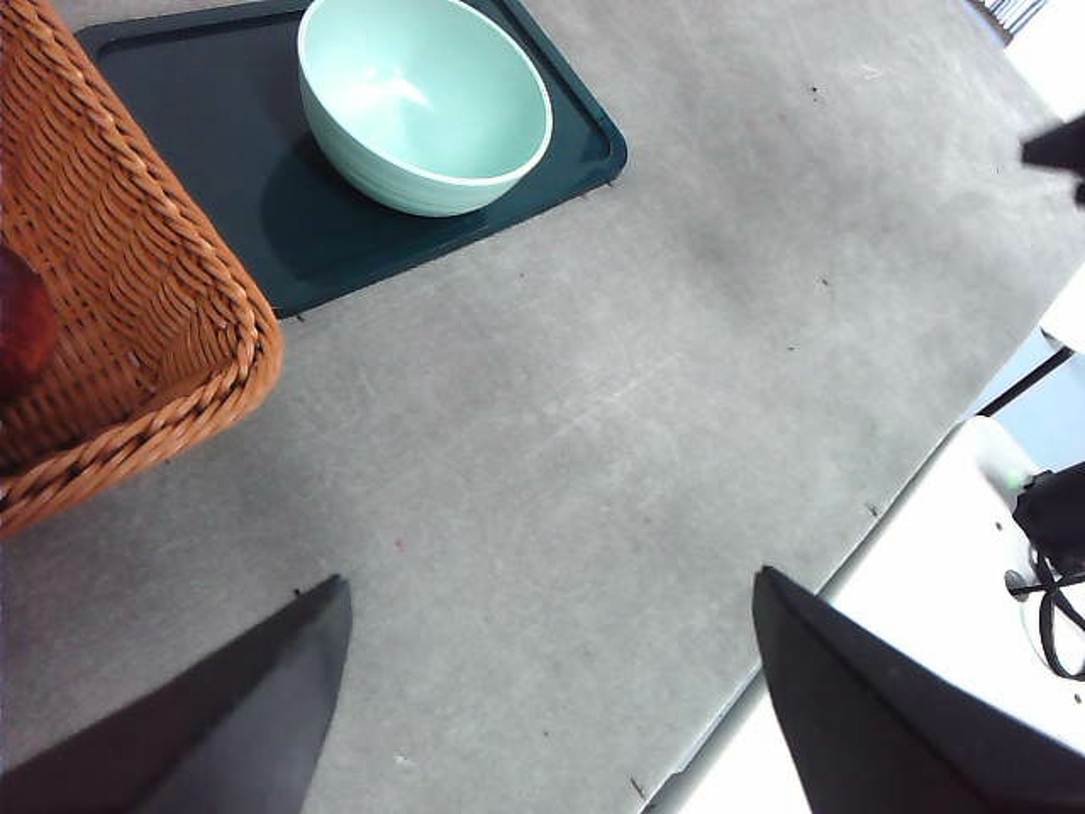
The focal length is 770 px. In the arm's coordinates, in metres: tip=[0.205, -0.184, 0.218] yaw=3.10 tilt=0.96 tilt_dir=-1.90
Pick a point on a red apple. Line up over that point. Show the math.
Red apple: at (27, 317)
Going straight down, the gripper lands at: (353, 756)
Offset right in the picture ~ -0.125 m
Offset up in the picture ~ 0.108 m
Picture right, in the arm's axes = (cos(yaw), sin(yaw)) = (cos(3.10), sin(3.10)) = (-0.999, 0.042)
Picture up, in the arm's axes = (-sin(yaw), cos(yaw)) = (-0.042, -0.999)
Move = offset right * picture right + offset up * picture up = -0.125 * (-0.999, 0.042) + 0.108 * (-0.042, -0.999) = (0.120, -0.113) m
Goal = tip + move = (0.205, -0.184) + (0.120, -0.113) = (0.325, -0.297) m
Distance to move = sqrt(0.120**2 + (-0.113)**2) = 0.165 m
Lined up before moving (within 0.02 m)? 0.165 >= 0.02, so no
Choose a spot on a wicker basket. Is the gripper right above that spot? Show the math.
Wicker basket: at (172, 343)
Going straight down, the gripper lands at: (353, 756)
Offset right in the picture ~ -0.091 m
Offset up in the picture ~ 0.132 m
Picture right, in the arm's axes = (cos(yaw), sin(yaw)) = (cos(3.10), sin(3.10)) = (-0.999, 0.042)
Picture up, in the arm's axes = (-sin(yaw), cos(yaw)) = (-0.042, -0.999)
Move = offset right * picture right + offset up * picture up = -0.091 * (-0.999, 0.042) + 0.132 * (-0.042, -0.999) = (0.085, -0.136) m
Goal = tip + move = (0.205, -0.184) + (0.085, -0.136) = (0.290, -0.320) m
Distance to move = sqrt(0.085**2 + (-0.136)**2) = 0.160 m
Lined up (within 0.02 m)? 0.160 >= 0.02, so no
